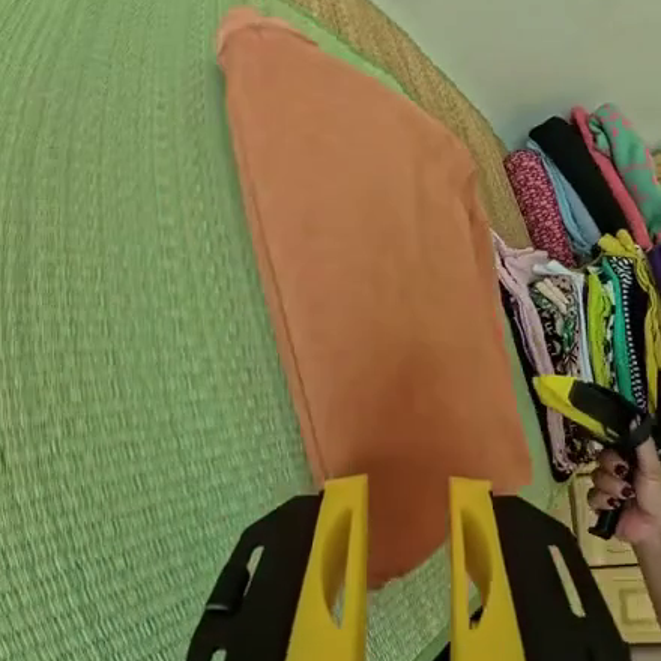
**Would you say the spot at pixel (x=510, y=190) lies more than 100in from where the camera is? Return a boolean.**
false

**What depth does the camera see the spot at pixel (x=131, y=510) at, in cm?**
18.4cm

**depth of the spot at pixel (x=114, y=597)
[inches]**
6.1in

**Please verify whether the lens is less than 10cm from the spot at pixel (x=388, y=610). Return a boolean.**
false

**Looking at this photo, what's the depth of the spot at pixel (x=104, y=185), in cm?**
25.2cm

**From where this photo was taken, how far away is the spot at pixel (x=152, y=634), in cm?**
15.5cm

